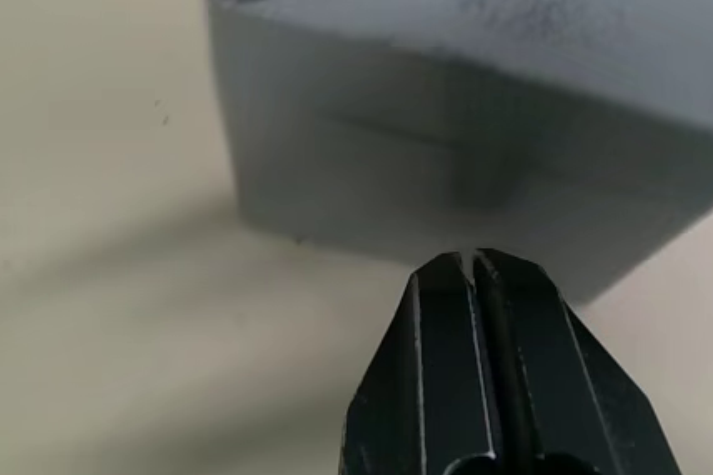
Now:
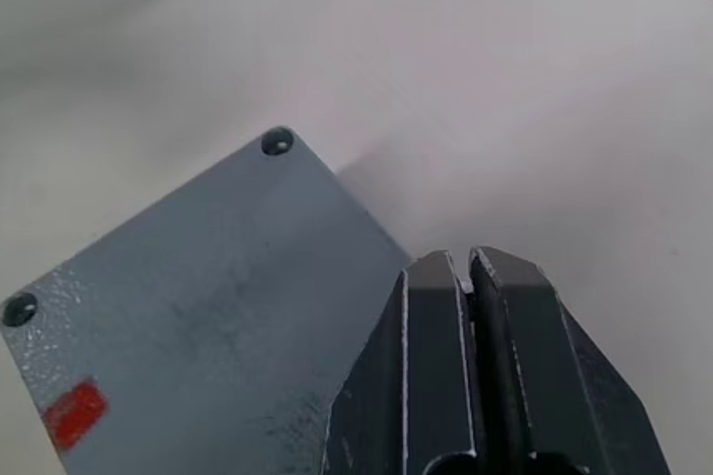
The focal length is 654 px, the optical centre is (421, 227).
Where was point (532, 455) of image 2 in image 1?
on the gripper
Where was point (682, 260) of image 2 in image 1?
out of view
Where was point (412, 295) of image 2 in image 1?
on the gripper
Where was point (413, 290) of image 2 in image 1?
on the gripper
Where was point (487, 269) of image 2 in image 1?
on the gripper
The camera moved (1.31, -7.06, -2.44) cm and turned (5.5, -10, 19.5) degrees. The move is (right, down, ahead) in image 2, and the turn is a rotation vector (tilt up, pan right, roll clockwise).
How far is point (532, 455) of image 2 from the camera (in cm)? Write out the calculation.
In image 1: it moves with the camera, so can't triangulate
Depth: about 5.9 cm
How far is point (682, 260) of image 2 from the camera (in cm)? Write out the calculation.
In image 1: out of view, so can't triangulate
Depth: about 17.9 cm
